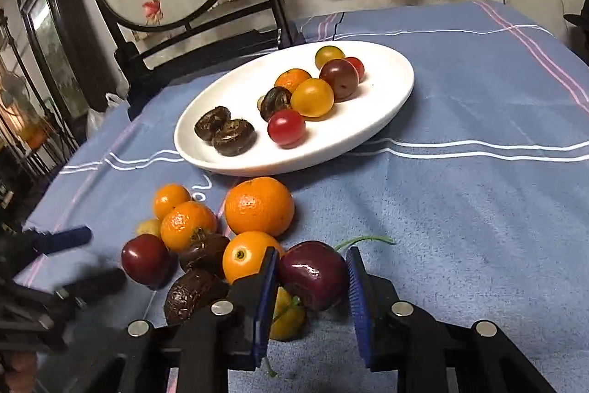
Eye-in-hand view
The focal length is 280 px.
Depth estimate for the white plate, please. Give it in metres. 0.251 m
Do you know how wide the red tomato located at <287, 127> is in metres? 0.032 m
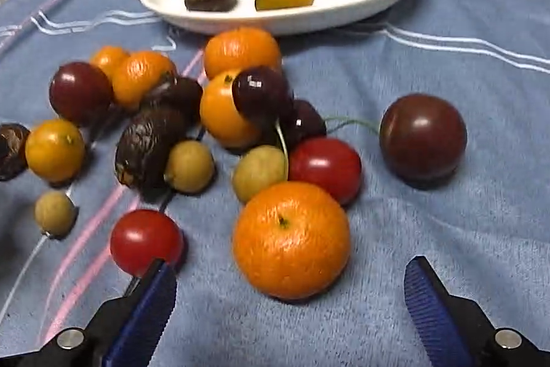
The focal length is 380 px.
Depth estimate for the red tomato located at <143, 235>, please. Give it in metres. 0.142 m
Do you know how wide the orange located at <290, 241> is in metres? 0.042 m
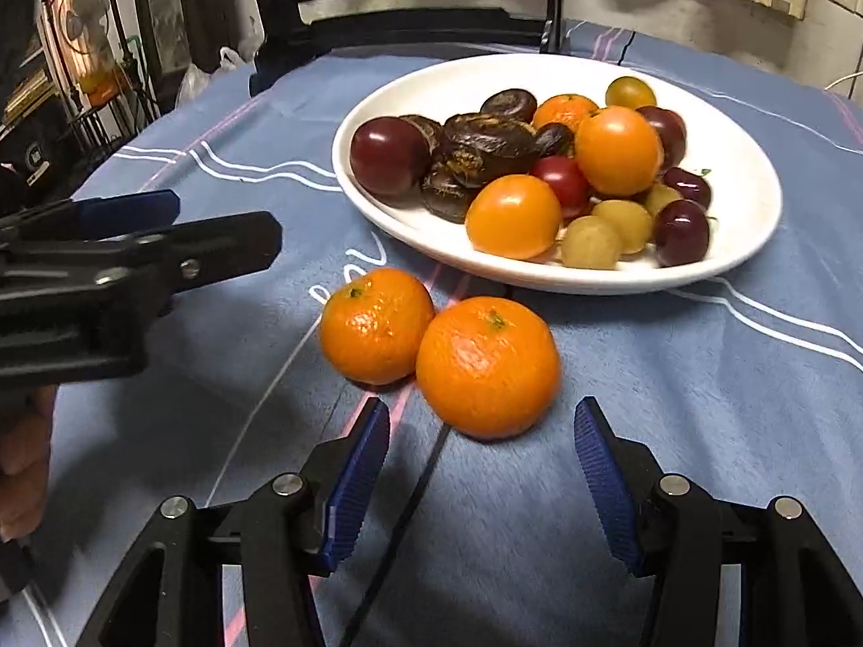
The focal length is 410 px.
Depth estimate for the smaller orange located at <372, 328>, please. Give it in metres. 0.128 m
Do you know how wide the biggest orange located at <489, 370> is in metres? 0.043 m
